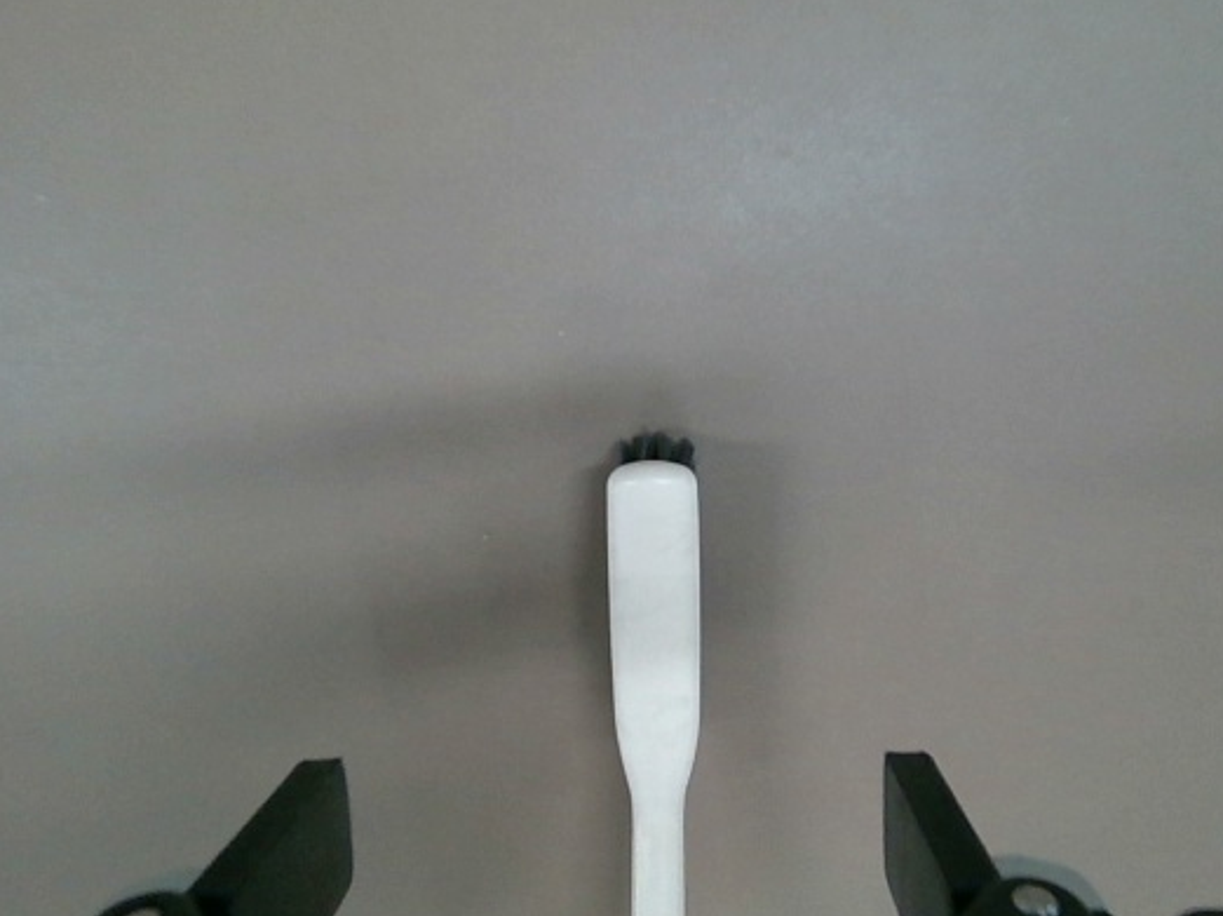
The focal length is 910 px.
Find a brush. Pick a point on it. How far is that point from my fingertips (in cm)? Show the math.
Where the fingertips would meet: at (617, 771), depth ≈ 16.4 cm
Brush: at (653, 489), depth ≈ 37.3 cm
Ahead = object depth − fingertip depth = 37.3 − 16.4 = 20.9 cm
Right of the fingertips ≈ 0.1 cm
Down from the fingertips ≈ -4.0 cm
Total distance = √(ahead² + right² + down²) = √(20.9² + 0.1² + (-4.0)²) = 21.3 cm
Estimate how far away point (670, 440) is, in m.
0.424
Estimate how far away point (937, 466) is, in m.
0.427
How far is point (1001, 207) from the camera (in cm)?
40.4
